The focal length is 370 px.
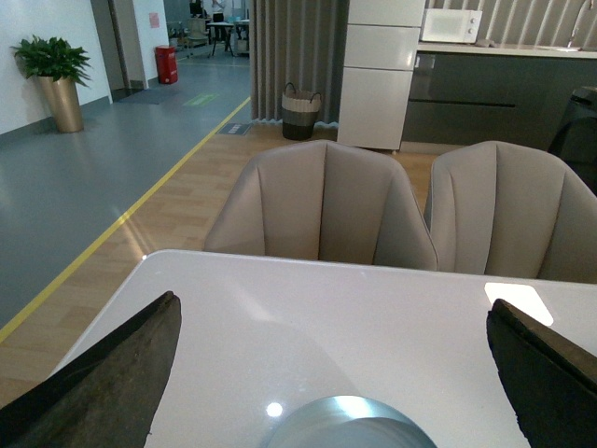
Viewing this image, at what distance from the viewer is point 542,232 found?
848 mm

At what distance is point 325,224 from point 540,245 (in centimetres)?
50.8

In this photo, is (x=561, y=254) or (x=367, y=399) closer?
(x=367, y=399)

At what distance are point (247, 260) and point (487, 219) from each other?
0.534 m

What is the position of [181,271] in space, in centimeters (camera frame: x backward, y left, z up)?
(-71.3, 22.4, -8.0)

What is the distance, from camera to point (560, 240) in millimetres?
848

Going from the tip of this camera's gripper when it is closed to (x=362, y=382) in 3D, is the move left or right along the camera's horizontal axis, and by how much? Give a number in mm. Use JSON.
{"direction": "right", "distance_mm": 77}

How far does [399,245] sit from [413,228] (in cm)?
4.7

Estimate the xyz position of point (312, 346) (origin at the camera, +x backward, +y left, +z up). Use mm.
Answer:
(-553, -21, -174)

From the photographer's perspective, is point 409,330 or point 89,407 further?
point 409,330

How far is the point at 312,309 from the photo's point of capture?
63.0cm

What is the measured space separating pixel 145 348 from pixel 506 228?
2.991 ft

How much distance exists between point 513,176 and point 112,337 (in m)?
0.914

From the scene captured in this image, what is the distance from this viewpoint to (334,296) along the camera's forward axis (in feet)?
2.187

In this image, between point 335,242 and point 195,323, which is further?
point 335,242

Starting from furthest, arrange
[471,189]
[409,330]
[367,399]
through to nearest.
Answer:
[471,189] > [409,330] > [367,399]

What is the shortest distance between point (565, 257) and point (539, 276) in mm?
74

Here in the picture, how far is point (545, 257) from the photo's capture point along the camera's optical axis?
872 mm

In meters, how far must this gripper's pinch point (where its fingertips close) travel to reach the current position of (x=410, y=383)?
0.458

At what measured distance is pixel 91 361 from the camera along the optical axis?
0.070m

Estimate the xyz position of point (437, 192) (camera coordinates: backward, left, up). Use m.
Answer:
(-0.791, -0.296, 0.078)

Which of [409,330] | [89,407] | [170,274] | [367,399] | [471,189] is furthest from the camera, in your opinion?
[471,189]

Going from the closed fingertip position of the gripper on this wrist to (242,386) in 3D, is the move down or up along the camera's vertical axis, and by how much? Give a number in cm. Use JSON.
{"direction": "down", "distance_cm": 18.6}

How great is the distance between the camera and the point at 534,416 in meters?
0.080

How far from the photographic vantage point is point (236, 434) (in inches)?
16.95

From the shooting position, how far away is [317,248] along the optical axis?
0.837 meters

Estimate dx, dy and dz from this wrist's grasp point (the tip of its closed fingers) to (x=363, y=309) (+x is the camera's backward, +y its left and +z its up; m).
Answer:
(-0.533, -0.102, -0.115)
